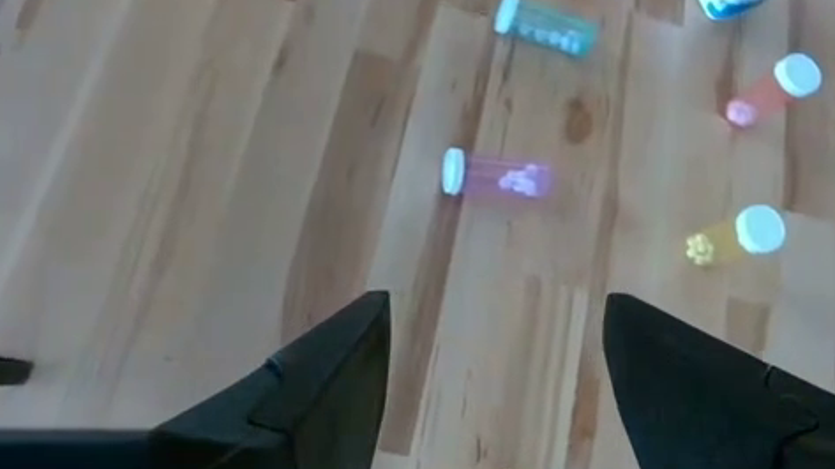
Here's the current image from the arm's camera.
How far should the pink bottle near (791, 83) move left/right, up/down and forward/back, in the camera's frame, to reach where the white cap near (759, 224) is?
Left 1.4 inches, then down 3.4 inches, then back 1.2 inches

Does the width of the white cap near (759, 224) exceed 0.4 inches? (yes/no)
Yes

